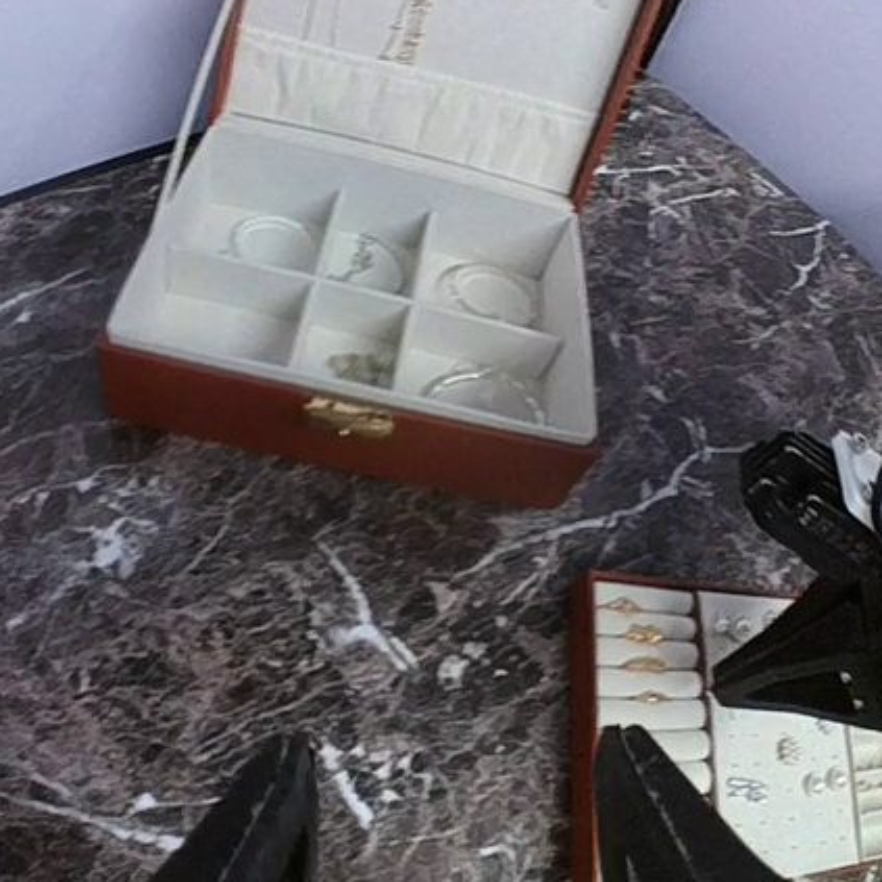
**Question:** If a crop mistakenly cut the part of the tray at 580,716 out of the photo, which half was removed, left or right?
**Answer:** Right

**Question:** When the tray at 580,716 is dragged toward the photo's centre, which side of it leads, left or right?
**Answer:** Left

